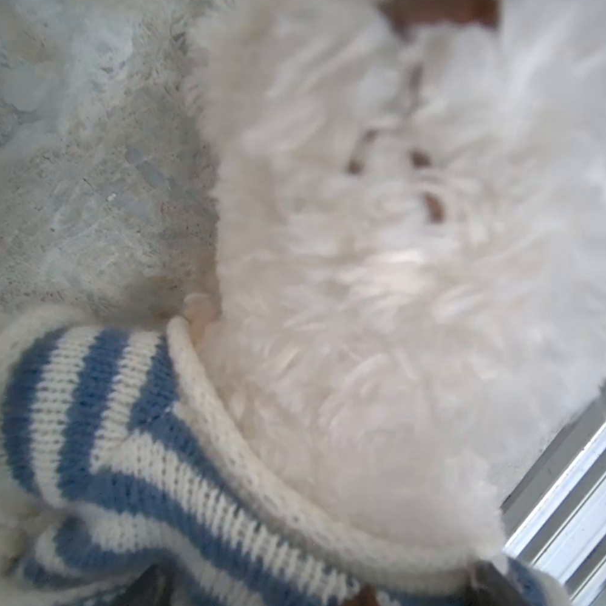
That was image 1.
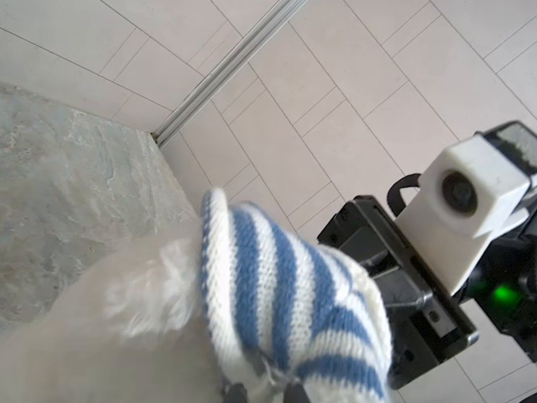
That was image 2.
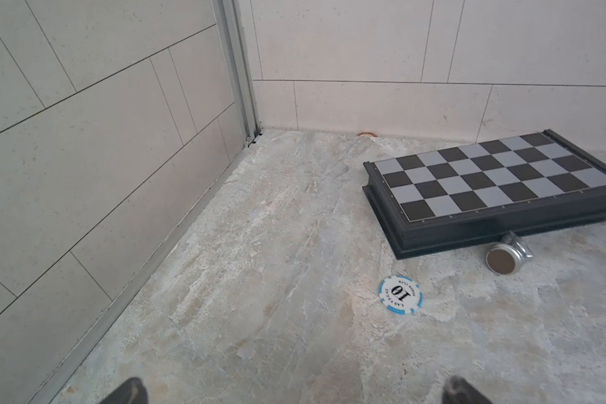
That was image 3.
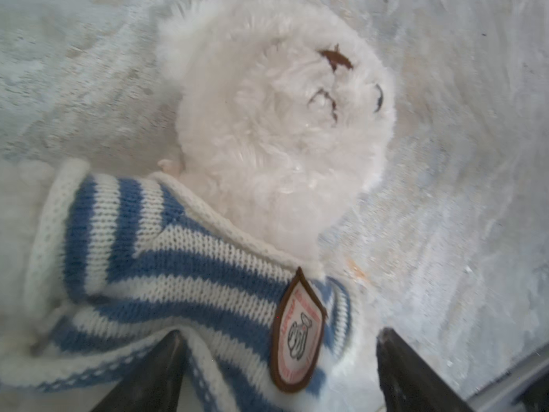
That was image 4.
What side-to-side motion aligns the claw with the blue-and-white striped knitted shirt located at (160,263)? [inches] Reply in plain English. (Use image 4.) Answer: Taken left-right from the claw, the blue-and-white striped knitted shirt located at (160,263) is located 1.7 in to the left.
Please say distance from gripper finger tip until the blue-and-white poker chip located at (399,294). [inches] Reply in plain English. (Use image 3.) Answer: The blue-and-white poker chip located at (399,294) is located 8.9 in from the end effector's fingertips.
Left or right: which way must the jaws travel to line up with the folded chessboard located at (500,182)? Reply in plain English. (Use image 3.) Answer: To reach the folded chessboard located at (500,182), the hand has to go right.
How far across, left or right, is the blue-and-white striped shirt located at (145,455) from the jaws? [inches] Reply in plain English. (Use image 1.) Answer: Laterally, the blue-and-white striped shirt located at (145,455) lies away from the gripper tips by 1.4 in to the left.
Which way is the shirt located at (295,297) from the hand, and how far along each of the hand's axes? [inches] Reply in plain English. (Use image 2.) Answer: In gripper coordinates, the offset from the fingertips to the shirt located at (295,297) is 0.4 in to the right, 0.9 in up and 0.6 in forward.
